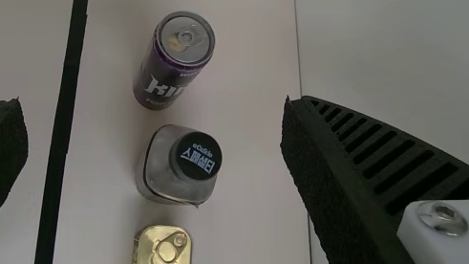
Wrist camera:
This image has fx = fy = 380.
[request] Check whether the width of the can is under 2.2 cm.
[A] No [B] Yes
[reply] A
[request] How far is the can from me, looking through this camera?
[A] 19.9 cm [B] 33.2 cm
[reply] B
